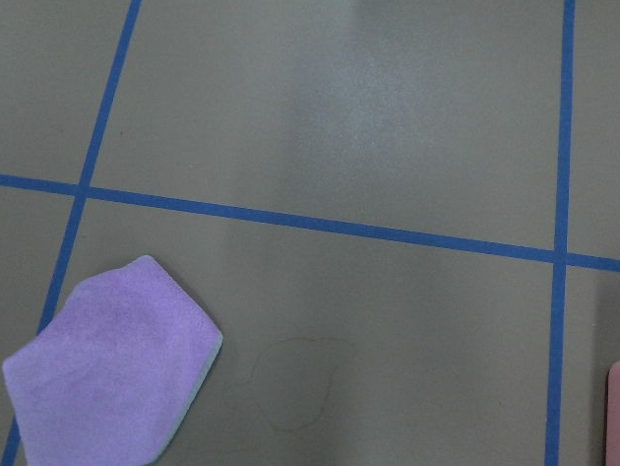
Relative to the camera, pixel column 482, row 350 sits at a depth of 34.9 centimetres.
Judging by eye, pixel column 34, row 26 is 42.3 centimetres from the camera.
The camera depth at pixel column 274, row 105 is 39.7 centimetres.
The camera is separated from pixel column 120, row 105 by 40.2 centimetres.
The distance between the lens and pixel column 467, row 350 is 34.9 centimetres.
